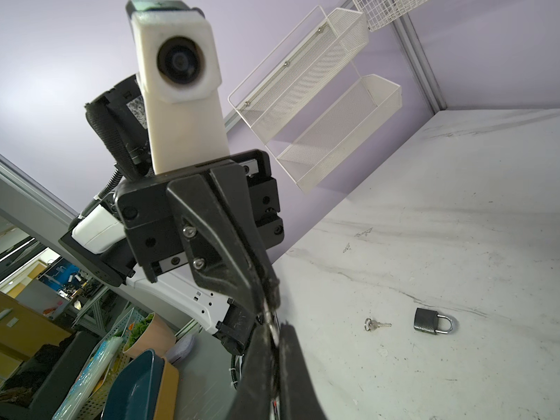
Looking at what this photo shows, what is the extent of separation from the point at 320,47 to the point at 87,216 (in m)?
0.624

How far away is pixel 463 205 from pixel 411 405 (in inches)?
13.29

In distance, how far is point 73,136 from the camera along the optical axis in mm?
585

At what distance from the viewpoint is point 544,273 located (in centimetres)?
32.4

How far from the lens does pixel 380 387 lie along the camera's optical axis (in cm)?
36.0

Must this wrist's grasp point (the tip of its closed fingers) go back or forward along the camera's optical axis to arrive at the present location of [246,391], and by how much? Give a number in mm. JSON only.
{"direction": "back", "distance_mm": 32}

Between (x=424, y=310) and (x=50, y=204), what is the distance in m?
0.889

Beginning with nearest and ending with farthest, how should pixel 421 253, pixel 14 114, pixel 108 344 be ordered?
pixel 421 253 → pixel 14 114 → pixel 108 344

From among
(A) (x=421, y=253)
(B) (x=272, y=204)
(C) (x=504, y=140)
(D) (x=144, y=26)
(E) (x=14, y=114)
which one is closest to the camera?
(D) (x=144, y=26)

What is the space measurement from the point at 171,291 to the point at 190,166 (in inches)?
14.01

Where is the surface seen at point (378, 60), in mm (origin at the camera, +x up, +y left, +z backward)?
(403, -281, -674)

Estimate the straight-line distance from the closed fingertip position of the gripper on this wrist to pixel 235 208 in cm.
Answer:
5.6

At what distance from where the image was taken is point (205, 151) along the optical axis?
152 mm

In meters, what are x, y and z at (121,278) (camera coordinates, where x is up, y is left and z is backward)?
(-0.113, 0.283, -0.414)

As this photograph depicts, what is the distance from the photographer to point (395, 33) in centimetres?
65.9

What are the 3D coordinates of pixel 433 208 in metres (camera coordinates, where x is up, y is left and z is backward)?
(0.005, -0.319, -0.505)

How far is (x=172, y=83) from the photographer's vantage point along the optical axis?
0.109 meters

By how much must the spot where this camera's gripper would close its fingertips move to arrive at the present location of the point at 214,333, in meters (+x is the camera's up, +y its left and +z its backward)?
(-0.173, 0.123, -0.358)

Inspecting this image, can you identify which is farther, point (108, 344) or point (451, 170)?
point (108, 344)

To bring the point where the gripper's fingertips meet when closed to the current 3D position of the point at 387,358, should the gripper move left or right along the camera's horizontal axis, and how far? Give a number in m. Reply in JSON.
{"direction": "right", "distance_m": 0.170}

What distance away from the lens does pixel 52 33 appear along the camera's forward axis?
1.677ft

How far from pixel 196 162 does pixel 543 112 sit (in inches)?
26.73

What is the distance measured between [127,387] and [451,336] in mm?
876

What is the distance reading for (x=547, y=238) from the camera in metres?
0.345

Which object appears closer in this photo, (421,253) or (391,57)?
(421,253)

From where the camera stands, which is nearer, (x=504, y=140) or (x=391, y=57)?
(x=504, y=140)

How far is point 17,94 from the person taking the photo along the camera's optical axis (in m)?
0.535
